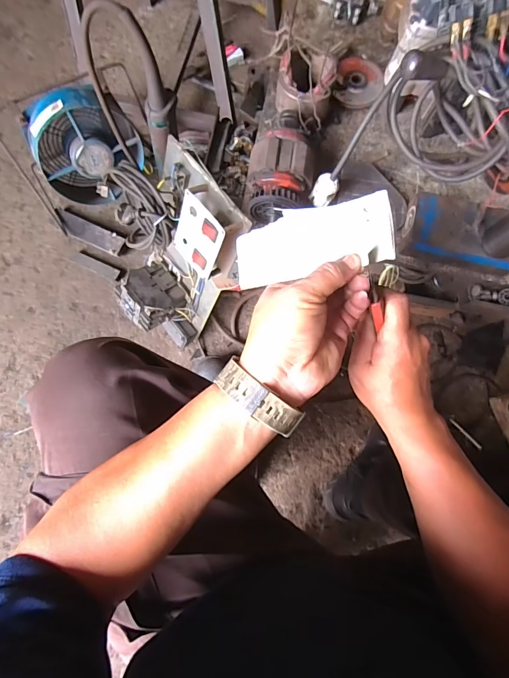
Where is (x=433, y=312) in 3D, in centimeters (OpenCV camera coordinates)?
(40.9, -5.9, 84.7)

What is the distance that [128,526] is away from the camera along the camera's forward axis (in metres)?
0.27

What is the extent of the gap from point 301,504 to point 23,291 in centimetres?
77.5

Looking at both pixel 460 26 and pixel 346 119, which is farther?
pixel 346 119

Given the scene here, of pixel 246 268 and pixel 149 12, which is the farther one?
pixel 149 12

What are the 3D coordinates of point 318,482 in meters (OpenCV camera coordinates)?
(0.136, 0.306, 0.787)

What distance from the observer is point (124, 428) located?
32.8cm

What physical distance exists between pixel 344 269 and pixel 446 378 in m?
0.67

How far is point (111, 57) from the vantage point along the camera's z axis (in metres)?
0.97

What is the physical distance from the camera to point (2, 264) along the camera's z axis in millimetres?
849

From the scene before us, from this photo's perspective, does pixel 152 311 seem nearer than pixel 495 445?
Yes

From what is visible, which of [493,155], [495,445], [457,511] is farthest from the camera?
[495,445]

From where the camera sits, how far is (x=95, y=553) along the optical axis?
0.864 feet

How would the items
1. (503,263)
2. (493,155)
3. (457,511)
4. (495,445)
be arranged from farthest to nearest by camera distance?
(495,445)
(503,263)
(493,155)
(457,511)

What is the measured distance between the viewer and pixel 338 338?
313mm

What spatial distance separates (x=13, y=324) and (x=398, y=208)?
81.6cm

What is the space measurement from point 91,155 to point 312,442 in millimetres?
737

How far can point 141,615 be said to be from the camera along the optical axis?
13.38 inches

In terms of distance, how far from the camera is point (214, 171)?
61.0cm

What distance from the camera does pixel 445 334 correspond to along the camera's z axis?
2.799 ft

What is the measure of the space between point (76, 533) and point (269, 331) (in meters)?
0.20

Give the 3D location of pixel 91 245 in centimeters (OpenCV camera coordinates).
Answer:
(-38.0, -21.8, 86.9)

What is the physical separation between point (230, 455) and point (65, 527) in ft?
0.43
